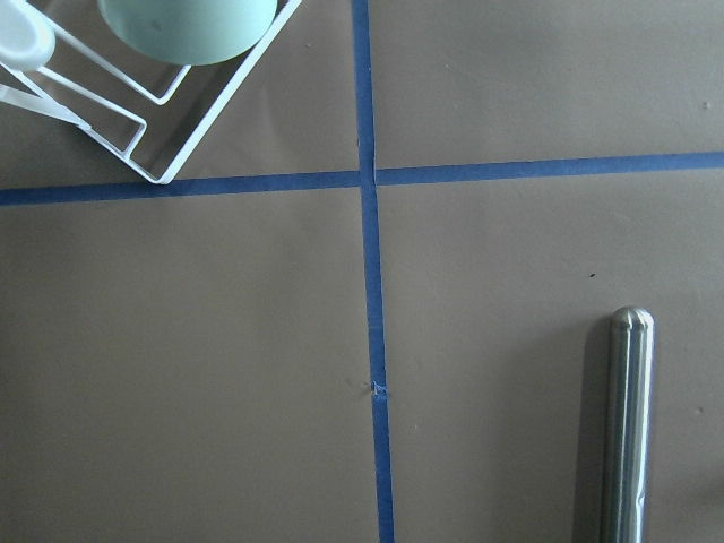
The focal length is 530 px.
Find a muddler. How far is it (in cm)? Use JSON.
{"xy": [617, 431], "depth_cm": 32.5}
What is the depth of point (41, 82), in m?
0.309
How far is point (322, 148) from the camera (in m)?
0.317
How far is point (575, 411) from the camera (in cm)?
33.7
